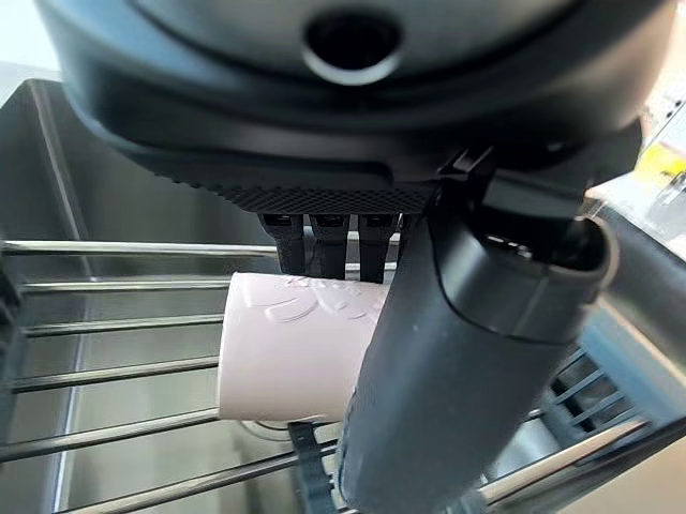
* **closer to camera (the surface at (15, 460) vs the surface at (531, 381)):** the surface at (531, 381)
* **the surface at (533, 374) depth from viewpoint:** 6.1 centimeters
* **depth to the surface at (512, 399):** 6.4 centimeters
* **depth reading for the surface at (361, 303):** 14.9 centimeters
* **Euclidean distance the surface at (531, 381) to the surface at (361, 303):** 9.3 centimeters
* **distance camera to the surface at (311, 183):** 6.5 centimeters
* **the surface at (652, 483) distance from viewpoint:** 14.8 centimeters
